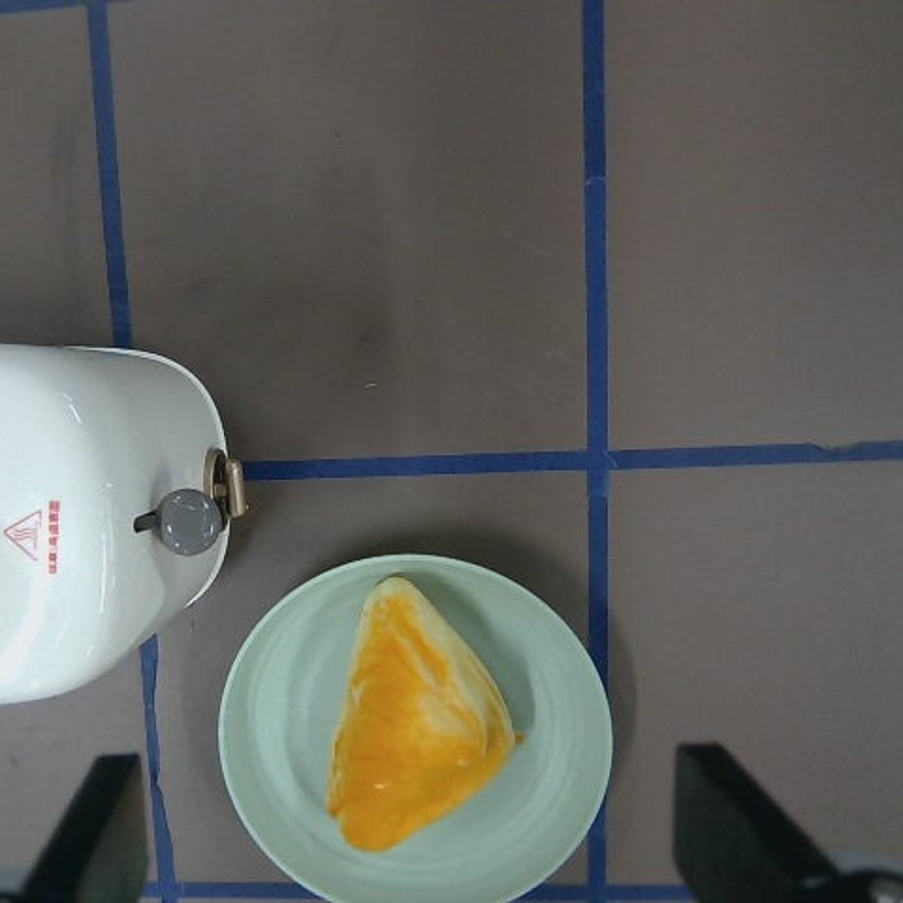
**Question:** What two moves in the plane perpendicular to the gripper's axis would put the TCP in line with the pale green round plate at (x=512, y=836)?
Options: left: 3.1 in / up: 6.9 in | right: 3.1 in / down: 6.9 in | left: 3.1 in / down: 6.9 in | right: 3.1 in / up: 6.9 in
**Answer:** right: 3.1 in / down: 6.9 in

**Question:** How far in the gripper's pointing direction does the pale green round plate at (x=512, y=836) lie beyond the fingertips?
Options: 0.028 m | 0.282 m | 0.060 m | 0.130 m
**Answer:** 0.282 m

